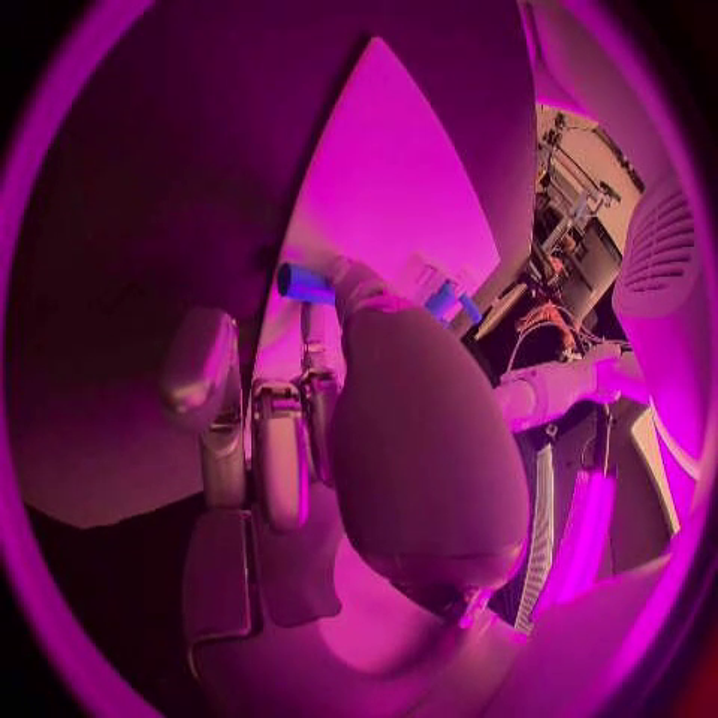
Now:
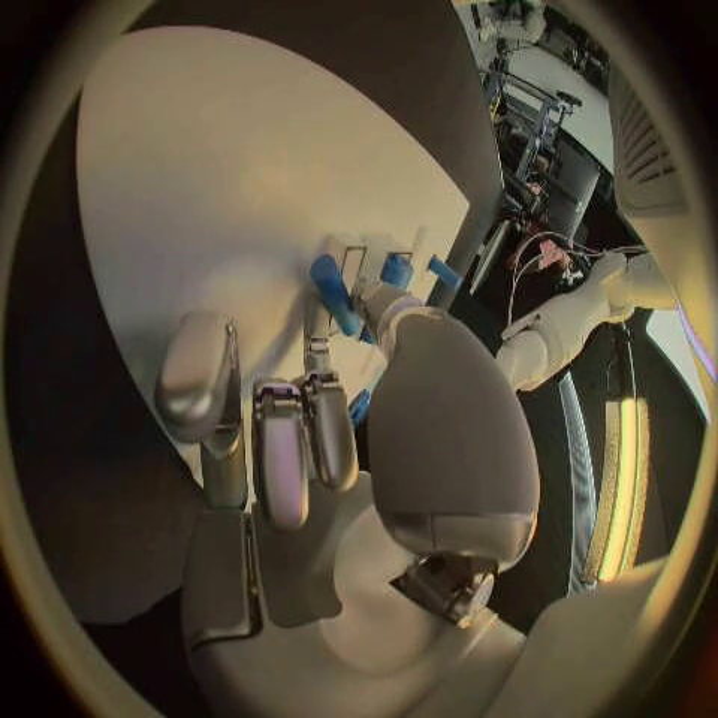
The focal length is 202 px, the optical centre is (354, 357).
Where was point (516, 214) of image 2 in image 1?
[534, 282]
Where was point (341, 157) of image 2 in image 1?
[442, 204]
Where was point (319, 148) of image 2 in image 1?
[435, 195]
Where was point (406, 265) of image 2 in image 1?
[452, 292]
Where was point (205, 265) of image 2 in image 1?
[358, 230]
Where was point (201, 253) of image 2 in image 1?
[360, 221]
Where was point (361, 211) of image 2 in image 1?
[438, 241]
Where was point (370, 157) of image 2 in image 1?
[455, 210]
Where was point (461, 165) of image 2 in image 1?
[503, 229]
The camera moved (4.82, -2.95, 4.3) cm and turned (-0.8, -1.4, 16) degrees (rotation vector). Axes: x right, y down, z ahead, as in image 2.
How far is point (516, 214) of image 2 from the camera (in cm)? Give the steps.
Same point in image 1: (534, 282)
Lens distortion: too large to triangulate
Estimated depth ≈ 45.6 cm
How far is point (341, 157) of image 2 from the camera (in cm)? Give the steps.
Same point in image 1: (442, 204)
Lens distortion: too large to triangulate
Estimated depth ≈ 8.3 cm
